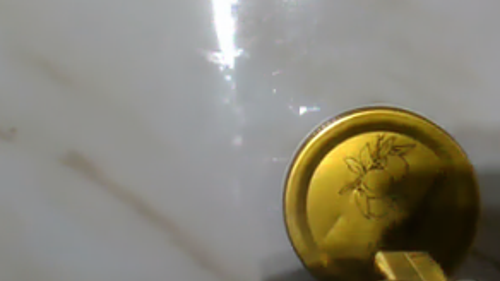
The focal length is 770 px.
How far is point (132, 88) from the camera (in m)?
0.294
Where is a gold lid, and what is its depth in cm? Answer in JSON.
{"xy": [380, 185], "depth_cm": 27.6}
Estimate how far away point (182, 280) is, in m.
0.295
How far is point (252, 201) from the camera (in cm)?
29.3
